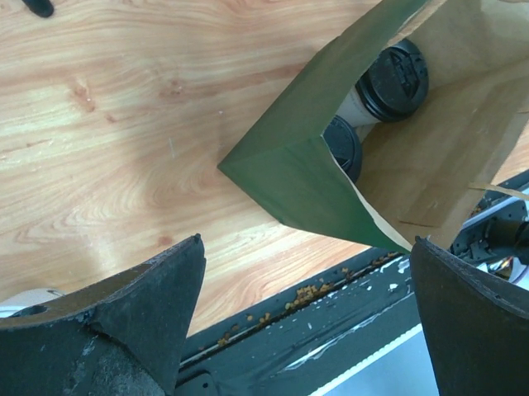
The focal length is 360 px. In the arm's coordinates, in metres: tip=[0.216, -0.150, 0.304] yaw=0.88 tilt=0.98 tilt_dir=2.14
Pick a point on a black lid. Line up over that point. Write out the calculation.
Black lid: at (393, 84)
Where the gripper would land: (200, 220)
Gap right in the image ~ 0.159 m
Gap up in the image ~ 0.139 m
Image right, in the arm's axes = (cos(yaw), sin(yaw)) = (cos(0.88), sin(0.88)) = (0.637, 0.771)
Image up, in the arm's axes = (-sin(yaw), cos(yaw)) = (-0.771, 0.637)
Move = gap right * image right + gap up * image up = 0.159 * (0.637, 0.771) + 0.139 * (-0.771, 0.637) = (-0.006, 0.211) m
New position = tip + move = (0.216, -0.150) + (-0.006, 0.211) = (0.210, 0.061) m
Length of the move = sqrt((-0.006)**2 + 0.211**2) = 0.211 m
Already lined up (within 0.02 m)? 0.211 >= 0.02, so no
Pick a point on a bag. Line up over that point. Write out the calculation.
Bag: at (493, 43)
Where the gripper would land: (200, 220)
Gap right in the image ~ 0.209 m
Gap up in the image ~ 0.161 m
Image right, in the arm's axes = (cos(yaw), sin(yaw)) = (cos(0.88), sin(0.88)) = (0.637, 0.771)
Image up, in the arm's axes = (-sin(yaw), cos(yaw)) = (-0.771, 0.637)
Move = gap right * image right + gap up * image up = 0.209 * (0.637, 0.771) + 0.161 * (-0.771, 0.637) = (0.009, 0.264) m
New position = tip + move = (0.216, -0.150) + (0.009, 0.264) = (0.225, 0.114) m
Length of the move = sqrt(0.009**2 + 0.264**2) = 0.264 m
Already lined up (within 0.02 m)? 0.264 >= 0.02, so no
